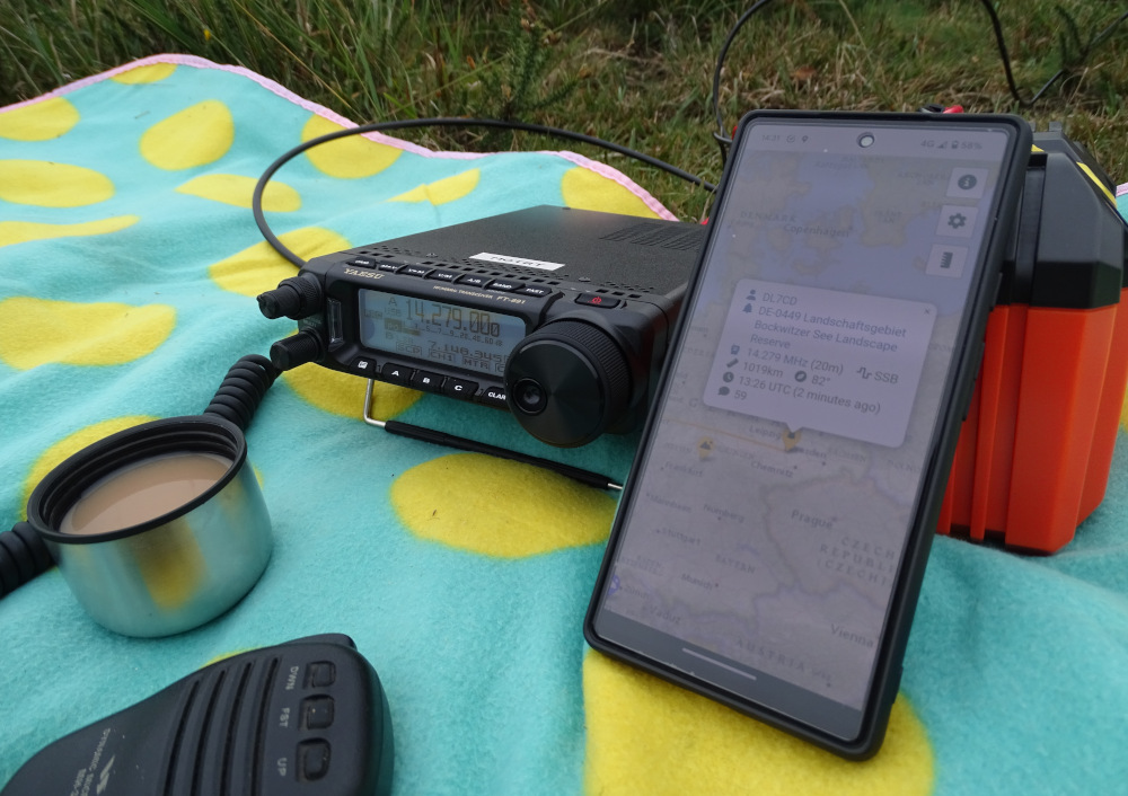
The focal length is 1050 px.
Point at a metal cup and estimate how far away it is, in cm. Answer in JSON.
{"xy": [167, 544], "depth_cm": 30.2}
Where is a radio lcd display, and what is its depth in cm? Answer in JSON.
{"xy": [438, 332], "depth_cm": 37.5}
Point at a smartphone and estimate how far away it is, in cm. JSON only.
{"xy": [810, 414], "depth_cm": 29.6}
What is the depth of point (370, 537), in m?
0.36
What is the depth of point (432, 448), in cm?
40.8
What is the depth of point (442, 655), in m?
0.31
